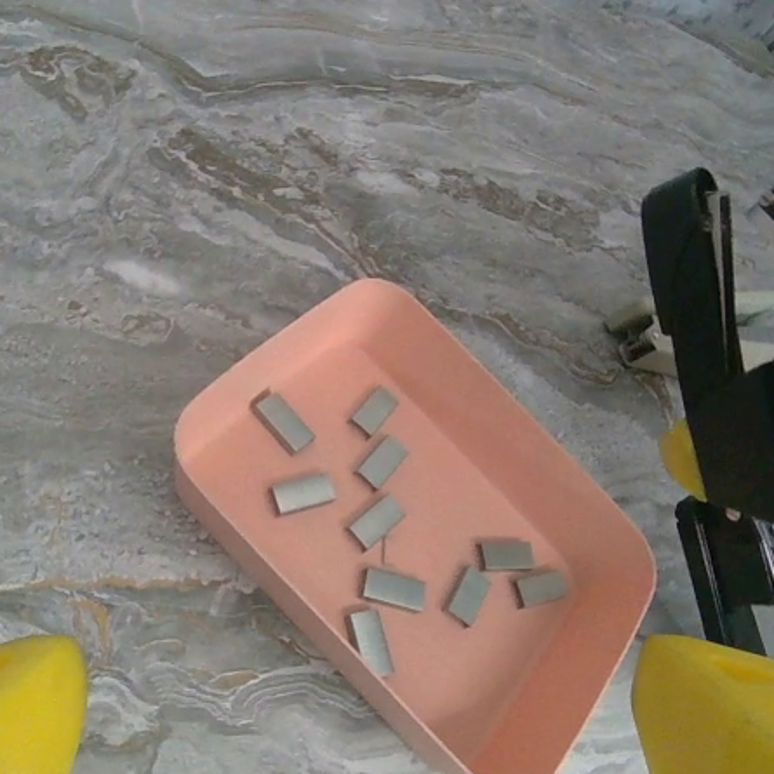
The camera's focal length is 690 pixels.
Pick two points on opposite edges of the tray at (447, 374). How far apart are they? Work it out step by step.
Physical span ≈ 18.3 cm
Opposite edges: (254, 351), (593, 710)
Span in the image = √((593 - 254)² + (710 - 351)²) = 494 px
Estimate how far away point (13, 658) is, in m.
0.081
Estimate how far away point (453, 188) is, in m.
0.407
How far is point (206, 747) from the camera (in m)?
0.235
